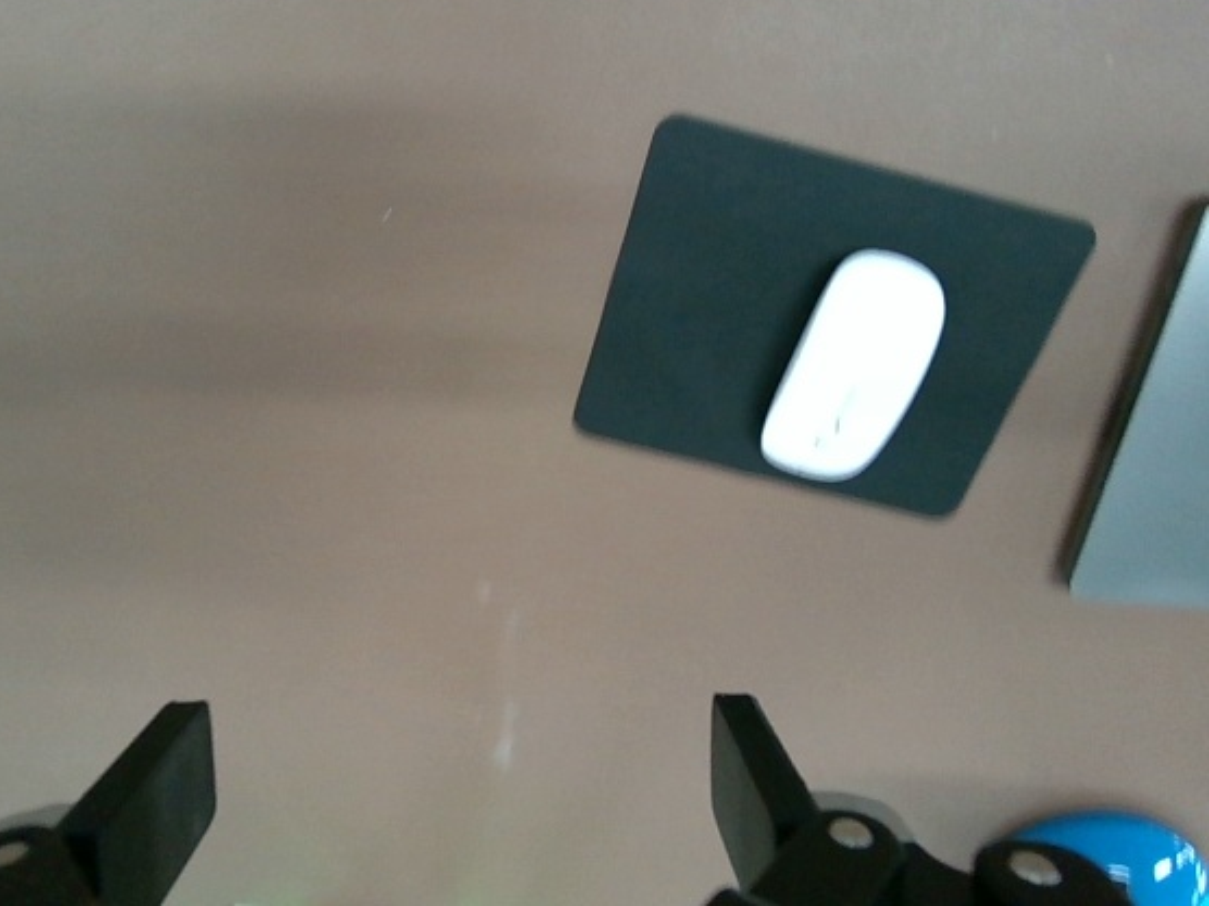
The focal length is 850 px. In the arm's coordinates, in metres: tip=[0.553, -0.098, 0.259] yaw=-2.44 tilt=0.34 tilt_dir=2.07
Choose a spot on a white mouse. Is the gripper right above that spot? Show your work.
White mouse: at (864, 357)
Going straight down, the gripper lands at: (534, 296)
Gap right in the image ≈ 0.152 m
Gap up in the image ≈ -0.022 m
Image right, in the arm's axes = (cos(yaw), sin(yaw)) = (cos(-2.44), sin(-2.44)) = (-0.764, -0.645)
Image up, in the arm's axes = (-sin(yaw), cos(yaw)) = (0.645, -0.764)
Move = gap right × image right + gap up × image up = 0.152 × (-0.764, -0.645) + (-0.022) × (0.645, -0.764) = (-0.130, -0.081) m
New position = tip + move = (0.553, -0.098) + (-0.130, -0.081) = (0.423, -0.179) m
Distance to move = √((-0.130)² + (-0.081)²) = 0.153 m
Lined up (within 0.02 m)? 0.153 ≥ 0.02, so no
